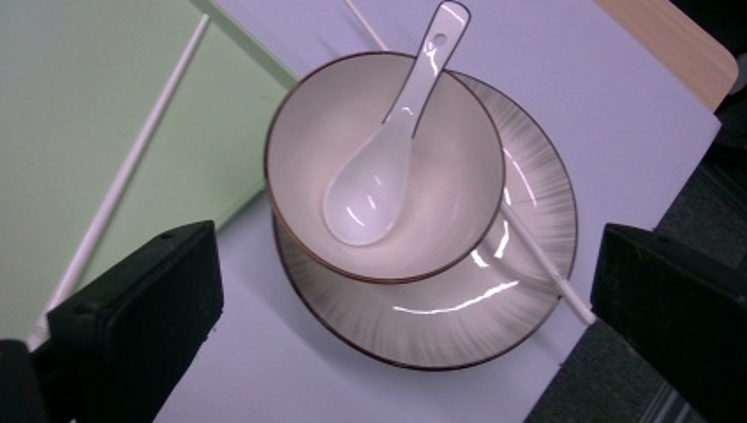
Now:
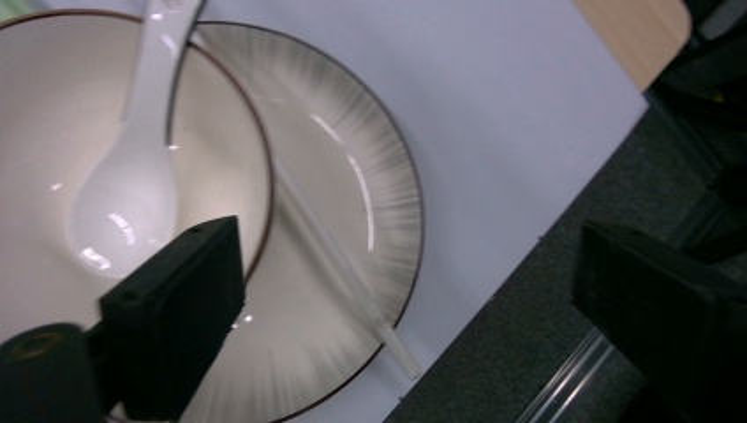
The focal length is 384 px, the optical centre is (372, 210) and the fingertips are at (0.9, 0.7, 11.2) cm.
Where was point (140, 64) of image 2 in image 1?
[411, 82]
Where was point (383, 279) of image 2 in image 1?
[547, 251]
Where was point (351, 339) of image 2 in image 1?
[528, 300]
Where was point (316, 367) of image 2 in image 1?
[502, 322]
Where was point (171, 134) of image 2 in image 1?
[417, 131]
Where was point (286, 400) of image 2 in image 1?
[486, 345]
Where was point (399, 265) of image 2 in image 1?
[560, 239]
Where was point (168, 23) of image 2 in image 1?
[436, 56]
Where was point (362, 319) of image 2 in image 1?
[540, 281]
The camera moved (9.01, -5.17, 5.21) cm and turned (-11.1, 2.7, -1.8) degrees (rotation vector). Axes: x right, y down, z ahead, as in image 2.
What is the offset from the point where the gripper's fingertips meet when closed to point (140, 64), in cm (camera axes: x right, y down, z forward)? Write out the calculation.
Match in image 1: (411, 82)
Lens distortion: small
With the camera's turn undone = (411, 82) rotated by (11.1, -2.7, 1.8) degrees = (401, -6)
Parallax in x = 401 − 140 = 261 px
Pixels from centre = 401 − 372 = 29 px
Depth = (focal length × move right − pixels from centre × move ahead) ÷ parallax = (384 × 9.01 − 29 × 5.21) ÷ 261 = (3459.84 − 151.09) ÷ 261 = 3308.75 ÷ 261 = 12.7 cm
Right of the camera = (x − centre x) × depth ÷ focal length = (140 − 372) × 12.7 ÷ 384 = -7.7 cm
Down from the camera = (y − centre y) × depth ÷ focal length = (64 − 210) × 12.7 ÷ 384 = -4.8 cm
Offset = (right, down, depth) − fingertips = (-7.7, -4.8, 12.7) − (0.9, 0.7, 11.2) = (-8.6, -5.5, 1.5) cm
Between the fingers? no
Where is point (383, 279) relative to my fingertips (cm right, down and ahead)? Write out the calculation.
Match in image 1: (547, 251)
Lens distortion: small
With the camera's turn undone = (547, 251) rotated by (11.1, -2.7, 1.8) degrees = (525, 181)
Parallax in x = 525 − 383 = 142 px
Pixels from centre = 525 − 372 = 153 px
Depth = (focal length × move right − pixels from centre × move ahead) ÷ parallax = (384 × 9.01 − 153 × 5.21) ÷ 142 = (3459.84 − 797.13) ÷ 142 = 2662.71 ÷ 142 = 18.8 cm
Right of the camera = (x − centre x) × depth ÷ focal length = (383 − 372) × 18.8 ÷ 384 = 0.5 cm
Down from the camera = (y − centre y) × depth ÷ focal length = (279 − 210) × 18.8 ÷ 384 = 3.4 cm
Offset = (right, down, depth) − fingertips = (0.5, 3.4, 18.8) − (0.9, 0.7, 11.2) = (-0.4, 2.7, 7.6) cm
Between the fingers? no
